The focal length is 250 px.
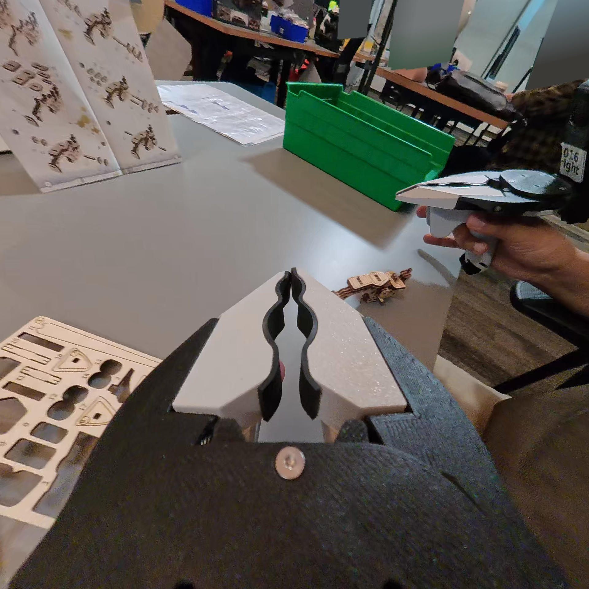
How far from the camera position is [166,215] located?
0.942 feet

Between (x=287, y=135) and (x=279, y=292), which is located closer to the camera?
(x=279, y=292)

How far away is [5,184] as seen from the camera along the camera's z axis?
25.4 centimetres

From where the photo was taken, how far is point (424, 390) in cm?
6.9

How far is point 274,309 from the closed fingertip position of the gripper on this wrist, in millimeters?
57

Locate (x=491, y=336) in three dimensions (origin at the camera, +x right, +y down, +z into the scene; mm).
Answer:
(1134, 239, 1420)

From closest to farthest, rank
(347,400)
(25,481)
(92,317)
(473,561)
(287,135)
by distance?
1. (473,561)
2. (347,400)
3. (25,481)
4. (92,317)
5. (287,135)

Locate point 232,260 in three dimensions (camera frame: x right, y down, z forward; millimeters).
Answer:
(-68, -37, 268)

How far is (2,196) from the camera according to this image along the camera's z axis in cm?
24.3

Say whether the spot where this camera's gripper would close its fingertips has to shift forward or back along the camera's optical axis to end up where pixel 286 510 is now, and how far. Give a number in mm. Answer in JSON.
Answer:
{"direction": "back", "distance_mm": 109}

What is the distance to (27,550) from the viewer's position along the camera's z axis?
0.376ft

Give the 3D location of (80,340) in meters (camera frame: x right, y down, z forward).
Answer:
(-0.147, 0.031, 0.169)

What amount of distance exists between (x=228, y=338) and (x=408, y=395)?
0.058 metres

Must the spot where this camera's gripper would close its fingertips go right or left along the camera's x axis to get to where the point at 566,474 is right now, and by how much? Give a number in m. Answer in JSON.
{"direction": "right", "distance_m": 0.211}

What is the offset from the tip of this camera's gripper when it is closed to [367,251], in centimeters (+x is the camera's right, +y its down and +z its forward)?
(10.2, -4.6, 19.3)

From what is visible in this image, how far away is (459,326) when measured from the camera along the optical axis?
140.0cm

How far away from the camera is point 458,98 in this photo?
4.219ft

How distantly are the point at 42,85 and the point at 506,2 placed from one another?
7180 mm

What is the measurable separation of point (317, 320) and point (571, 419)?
0.960 ft

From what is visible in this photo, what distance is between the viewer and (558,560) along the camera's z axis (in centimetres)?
16.4

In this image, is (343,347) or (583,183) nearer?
(343,347)

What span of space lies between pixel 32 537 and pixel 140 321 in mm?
123

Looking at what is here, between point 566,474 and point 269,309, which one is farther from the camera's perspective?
point 566,474

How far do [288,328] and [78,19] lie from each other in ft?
1.242

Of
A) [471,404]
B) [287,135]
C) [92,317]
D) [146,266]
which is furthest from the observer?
[287,135]

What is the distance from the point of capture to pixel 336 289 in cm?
28.1

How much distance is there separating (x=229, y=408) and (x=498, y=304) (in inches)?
82.45
